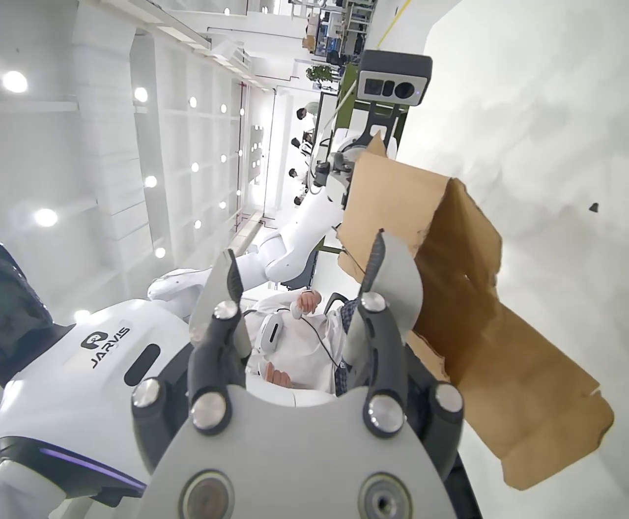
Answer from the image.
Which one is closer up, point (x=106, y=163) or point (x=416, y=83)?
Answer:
Weighing point (x=106, y=163) against point (x=416, y=83) for camera distance, the nearer is point (x=416, y=83).
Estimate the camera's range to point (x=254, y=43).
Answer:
The camera depth at point (x=254, y=43) is 406 centimeters.
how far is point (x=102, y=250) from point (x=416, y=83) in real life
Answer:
Straight-line distance, point (x=416, y=83) to point (x=102, y=250): 526 centimeters.
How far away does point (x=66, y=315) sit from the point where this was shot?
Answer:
Measured from the camera, point (x=66, y=315) is 326 centimeters away.
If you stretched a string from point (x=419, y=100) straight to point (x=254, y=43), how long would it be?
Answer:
The Euclidean distance from point (x=419, y=100) to point (x=254, y=43) measures 539 centimeters.
